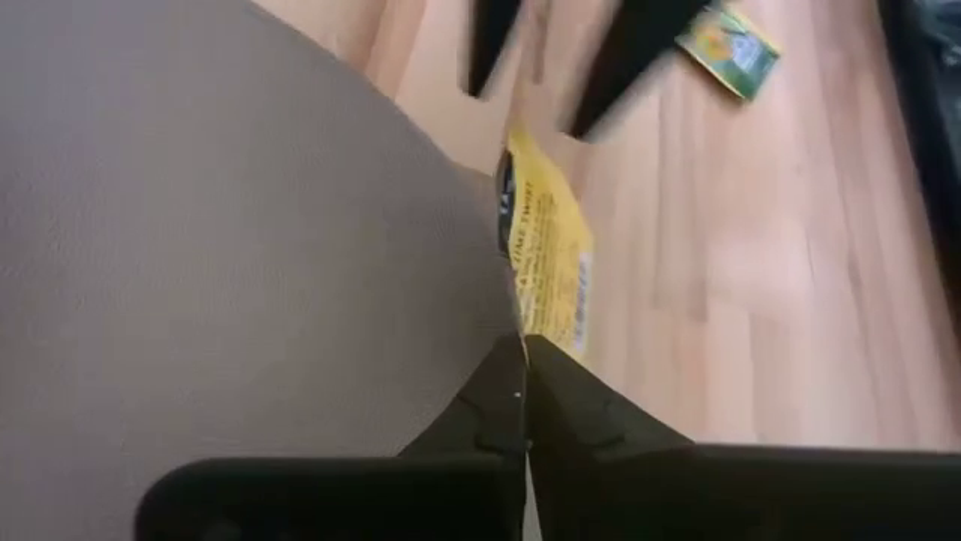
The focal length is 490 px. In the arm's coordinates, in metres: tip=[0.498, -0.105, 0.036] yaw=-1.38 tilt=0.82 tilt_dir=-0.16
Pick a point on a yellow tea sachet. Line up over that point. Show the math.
Yellow tea sachet: pixel (544, 247)
Going straight down, the gripper lands at: (462, 386)
Offset right in the image ≈ 0.006 m
Offset up in the image ≈ 0.028 m
Image right, in the arm's axes = (cos(yaw), sin(yaw)) = (cos(-1.38), sin(-1.38)) = (0.190, -0.982)
Image up, in the arm's axes = (-sin(yaw), cos(yaw)) = (0.982, 0.190)
Move = offset right × image right + offset up × image up = 0.006 × (0.190, -0.982) + 0.028 × (0.982, 0.190) = (0.029, -0.001) m
Goal = tip + move = (0.498, -0.105) + (0.029, -0.001) = (0.527, -0.106) m
Distance to move = √(0.029² + (-0.001)²) = 0.029 m
Already lined up (within 0.02 m)? 0.029 ≥ 0.02, so no
